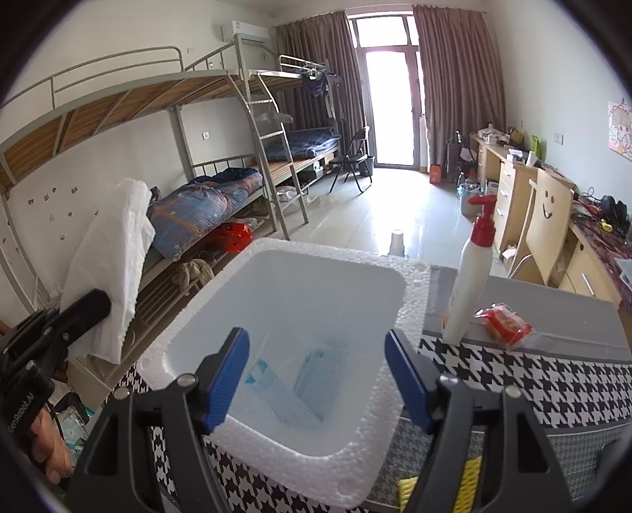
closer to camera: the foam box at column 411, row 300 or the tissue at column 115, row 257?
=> The tissue.
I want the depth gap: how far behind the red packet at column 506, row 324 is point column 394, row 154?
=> 299.7 centimeters.
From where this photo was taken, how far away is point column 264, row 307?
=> 24.0 centimeters.
